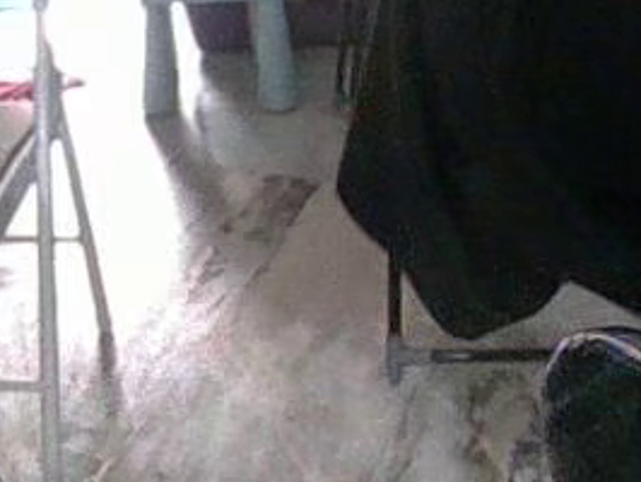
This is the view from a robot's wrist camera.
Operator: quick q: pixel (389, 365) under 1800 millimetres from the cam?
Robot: yes
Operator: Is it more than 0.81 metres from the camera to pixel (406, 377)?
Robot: yes
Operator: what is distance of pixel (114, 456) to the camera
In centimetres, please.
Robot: about 109.0 centimetres
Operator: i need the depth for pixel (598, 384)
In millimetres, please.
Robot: about 96 millimetres
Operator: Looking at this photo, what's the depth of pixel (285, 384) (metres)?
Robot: about 1.208 metres
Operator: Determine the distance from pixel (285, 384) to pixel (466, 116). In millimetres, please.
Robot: about 556 millimetres
